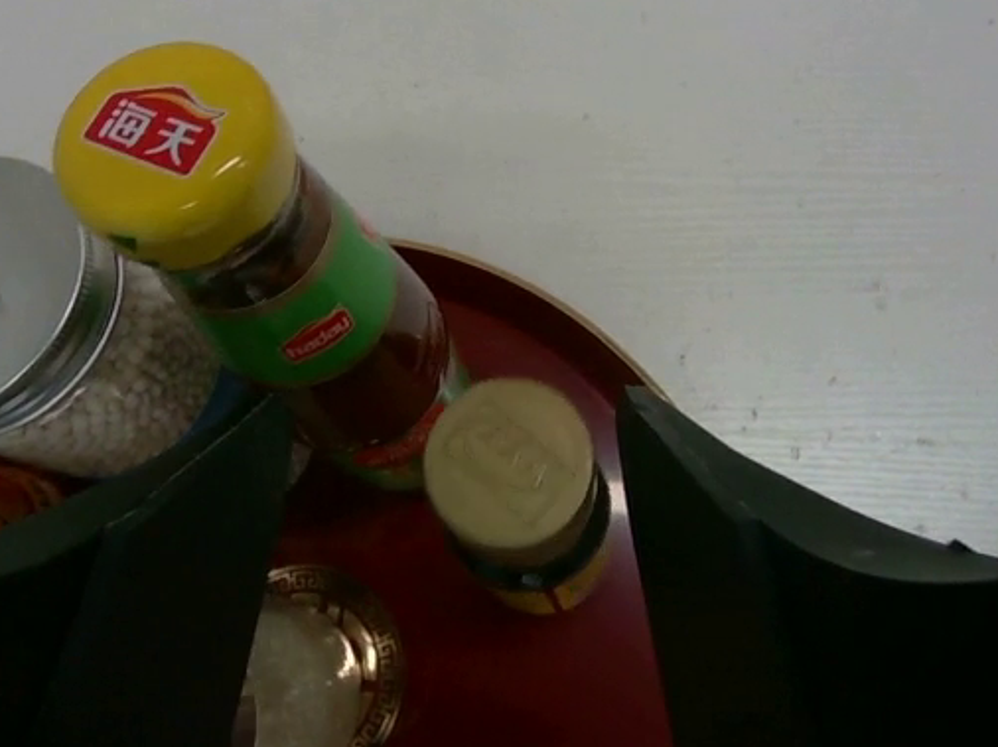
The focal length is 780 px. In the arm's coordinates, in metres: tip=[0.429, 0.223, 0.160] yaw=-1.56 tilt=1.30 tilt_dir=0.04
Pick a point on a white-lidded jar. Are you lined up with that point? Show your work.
White-lidded jar: at (4, 336)
Spot straight below the gripper: (453, 410)
Gap right in the image ≈ -0.082 m
Gap up in the image ≈ 0.012 m
Image right, in the arm's axes = (cos(yaw), sin(yaw)) = (cos(-1.56), sin(-1.56)) = (0.011, -1.000)
Image up, in the arm's axes = (-sin(yaw), cos(yaw)) = (1.000, 0.011)
Move = gap right * image right + gap up * image up = -0.082 * (0.011, -1.000) + 0.012 * (1.000, 0.011) = (0.011, 0.082) m
New position = tip + move = (0.429, 0.223) + (0.011, 0.082) = (0.440, 0.305) m
Distance to move = sqrt(0.011^2 + 0.082^2) = 0.083 m
Lined up (within 0.02 m)? 0.083 >= 0.02, so no
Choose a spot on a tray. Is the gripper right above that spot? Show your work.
Tray: at (511, 690)
Spot straight below the gripper: (453, 410)
Gap right in the image ≈ -0.003 m
Gap up in the image ≈ -0.053 m
Image right, in the arm's axes = (cos(yaw), sin(yaw)) = (cos(-1.56), sin(-1.56)) = (0.011, -1.000)
Image up, in the arm's axes = (-sin(yaw), cos(yaw)) = (1.000, 0.011)
Move = gap right * image right + gap up * image up = -0.003 * (0.011, -1.000) + (-0.053) * (1.000, 0.011) = (-0.053, 0.002) m
New position = tip + move = (0.429, 0.223) + (-0.053, 0.002) = (0.376, 0.225) m
Distance to move = sqrt((-0.053)^2 + 0.002^2) = 0.053 m
Lined up (within 0.02 m)? 0.053 >= 0.02, so no
